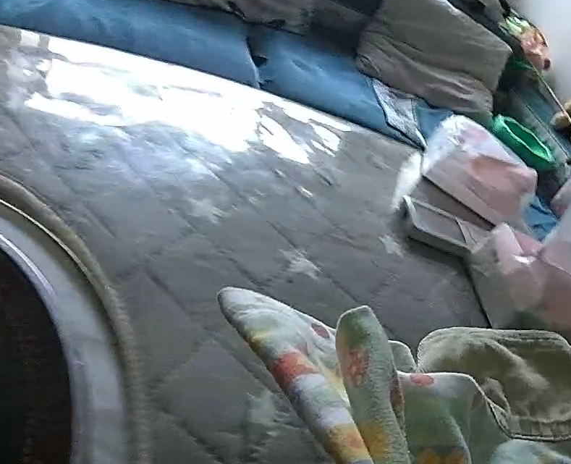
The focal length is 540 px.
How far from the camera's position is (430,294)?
1.311 feet

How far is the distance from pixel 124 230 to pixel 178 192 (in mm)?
56

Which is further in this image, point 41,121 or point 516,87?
point 516,87

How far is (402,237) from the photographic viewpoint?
0.440 metres

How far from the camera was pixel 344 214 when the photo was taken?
422 mm

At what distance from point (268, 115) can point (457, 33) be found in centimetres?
167.1

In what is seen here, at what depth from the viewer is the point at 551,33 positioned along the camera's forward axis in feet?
7.377

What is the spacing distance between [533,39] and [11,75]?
2.331 m

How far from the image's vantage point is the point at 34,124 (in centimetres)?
33.3

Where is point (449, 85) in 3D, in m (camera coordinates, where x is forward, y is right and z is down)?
(1.864, 0.566, -0.556)

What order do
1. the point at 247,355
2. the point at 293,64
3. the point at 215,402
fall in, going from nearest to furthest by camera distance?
the point at 215,402, the point at 247,355, the point at 293,64

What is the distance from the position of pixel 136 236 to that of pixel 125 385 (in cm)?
9.9

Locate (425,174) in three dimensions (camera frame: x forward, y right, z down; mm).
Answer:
(546, 143, -63)

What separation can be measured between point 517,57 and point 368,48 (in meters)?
0.709

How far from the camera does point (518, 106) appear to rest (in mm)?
2069

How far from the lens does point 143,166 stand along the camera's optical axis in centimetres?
35.2

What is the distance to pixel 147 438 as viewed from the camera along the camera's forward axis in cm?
21.6

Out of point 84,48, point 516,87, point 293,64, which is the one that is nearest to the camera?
point 84,48

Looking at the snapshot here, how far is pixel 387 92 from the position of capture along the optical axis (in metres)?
1.742

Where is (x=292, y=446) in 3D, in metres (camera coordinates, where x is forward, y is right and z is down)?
(0.245, 0.001, 0.103)

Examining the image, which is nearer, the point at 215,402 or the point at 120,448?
the point at 120,448

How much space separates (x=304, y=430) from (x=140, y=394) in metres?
0.085

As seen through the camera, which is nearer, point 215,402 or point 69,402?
point 69,402
